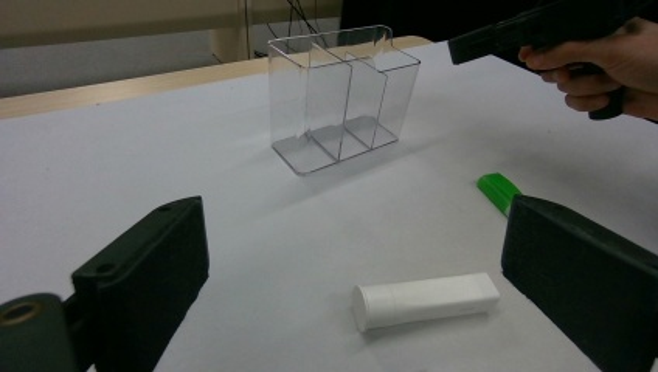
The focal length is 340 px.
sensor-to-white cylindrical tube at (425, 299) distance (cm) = 20
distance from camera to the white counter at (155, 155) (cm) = 31
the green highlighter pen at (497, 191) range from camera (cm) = 29
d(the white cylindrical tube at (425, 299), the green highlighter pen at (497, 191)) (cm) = 15
